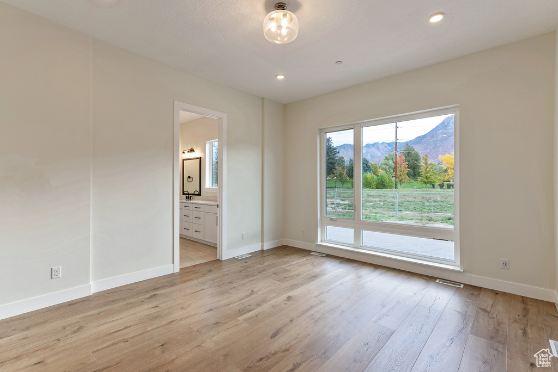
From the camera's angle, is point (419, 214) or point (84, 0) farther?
point (419, 214)

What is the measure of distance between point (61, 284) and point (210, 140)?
160 inches

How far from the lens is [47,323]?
2262mm

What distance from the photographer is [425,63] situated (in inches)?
136

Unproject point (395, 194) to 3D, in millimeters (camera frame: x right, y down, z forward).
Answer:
(1753, 135, 3943)

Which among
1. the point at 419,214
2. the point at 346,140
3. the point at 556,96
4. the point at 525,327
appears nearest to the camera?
the point at 525,327

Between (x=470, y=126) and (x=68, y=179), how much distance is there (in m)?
4.59

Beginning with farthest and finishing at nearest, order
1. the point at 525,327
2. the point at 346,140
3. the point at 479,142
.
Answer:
the point at 346,140, the point at 479,142, the point at 525,327

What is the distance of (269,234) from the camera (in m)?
5.04

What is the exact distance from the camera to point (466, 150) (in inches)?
127

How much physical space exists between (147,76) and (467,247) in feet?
15.0

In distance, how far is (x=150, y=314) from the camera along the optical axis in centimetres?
244

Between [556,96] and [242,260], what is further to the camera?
[242,260]

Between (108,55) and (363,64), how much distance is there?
123 inches

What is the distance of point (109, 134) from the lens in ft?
9.91

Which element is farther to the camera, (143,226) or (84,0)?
(143,226)

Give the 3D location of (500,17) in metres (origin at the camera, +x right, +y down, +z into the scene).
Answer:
(2.09, -1.59, 2.47)

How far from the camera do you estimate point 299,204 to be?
506 cm

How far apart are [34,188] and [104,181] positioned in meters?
0.60

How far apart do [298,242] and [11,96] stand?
432 cm

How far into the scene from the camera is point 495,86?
3.04 m

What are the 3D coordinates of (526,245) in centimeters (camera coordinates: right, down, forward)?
(270, 64, 285)

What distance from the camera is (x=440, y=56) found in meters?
3.24
